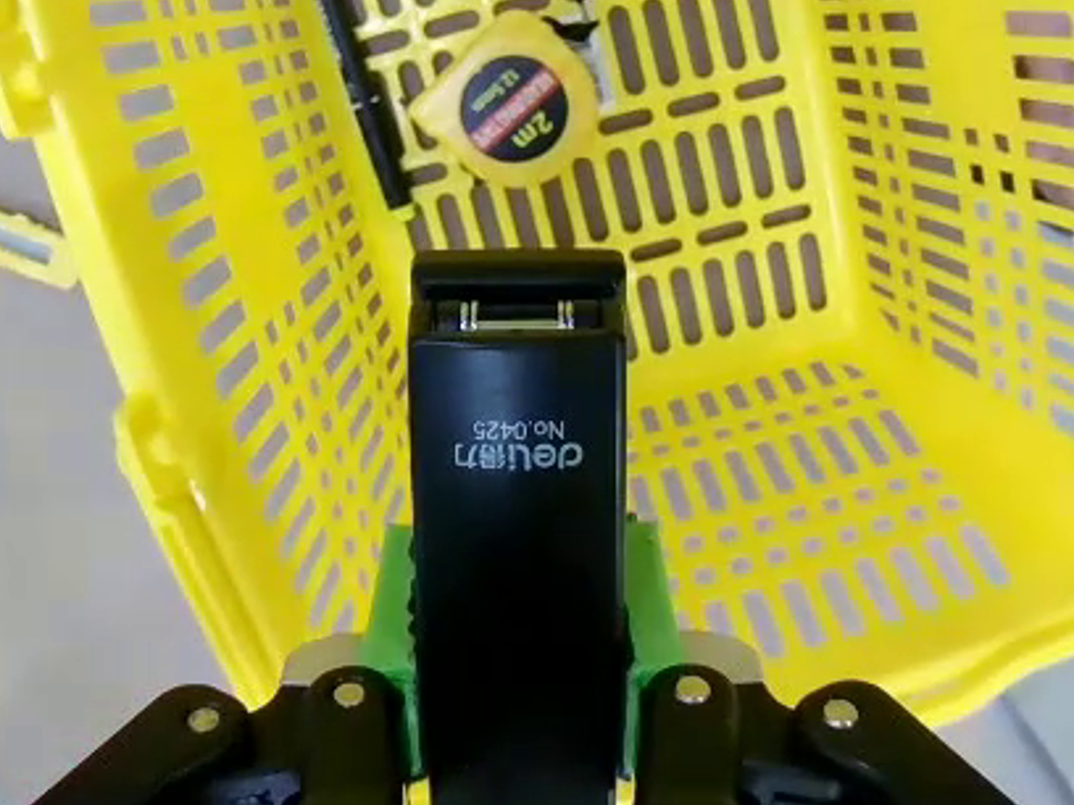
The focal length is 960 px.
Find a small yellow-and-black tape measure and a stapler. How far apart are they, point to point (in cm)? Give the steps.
Small yellow-and-black tape measure: pixel (504, 101), depth ~ 34.0 cm
Stapler: pixel (517, 540), depth ~ 11.2 cm
Difference across the image ~ 9.7 cm
Depth difference = 34.0 - 11.2 = 22.8 cm
Distance = sqrt(difference across the image**2 + depth difference**2) = sqrt(9.7**2 + 22.8**2) = 24.8 cm
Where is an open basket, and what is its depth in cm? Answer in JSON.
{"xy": [933, 159], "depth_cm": 29.5}
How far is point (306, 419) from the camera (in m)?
0.274
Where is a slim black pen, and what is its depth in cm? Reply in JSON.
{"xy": [348, 46], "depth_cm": 34.4}
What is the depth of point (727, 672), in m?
0.107
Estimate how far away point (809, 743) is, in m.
0.091
